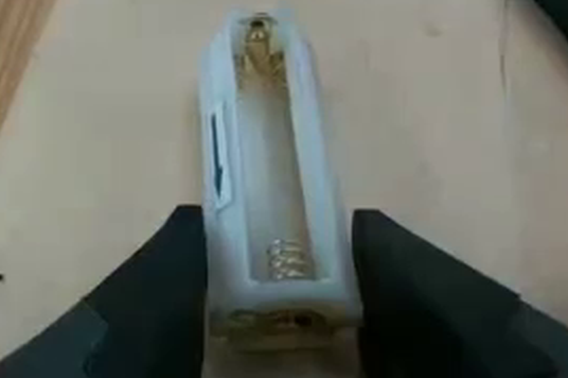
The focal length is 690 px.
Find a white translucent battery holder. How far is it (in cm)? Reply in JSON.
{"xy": [261, 192], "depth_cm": 10.5}
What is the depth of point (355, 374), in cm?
10.2
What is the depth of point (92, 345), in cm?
6.5
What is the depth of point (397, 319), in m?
0.083
